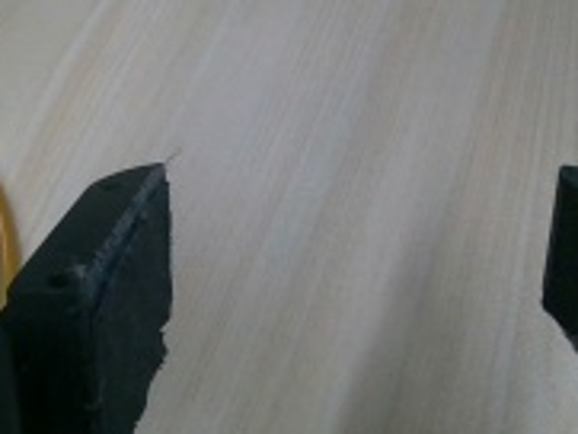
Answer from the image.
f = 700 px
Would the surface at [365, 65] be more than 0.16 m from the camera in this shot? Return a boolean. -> True
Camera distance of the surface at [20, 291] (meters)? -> Approx. 0.072 m.
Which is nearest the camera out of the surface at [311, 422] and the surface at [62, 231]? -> The surface at [62, 231].
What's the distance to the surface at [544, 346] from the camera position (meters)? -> Approx. 0.161 m.
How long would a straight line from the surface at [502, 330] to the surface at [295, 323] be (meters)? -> Approx. 0.049 m.
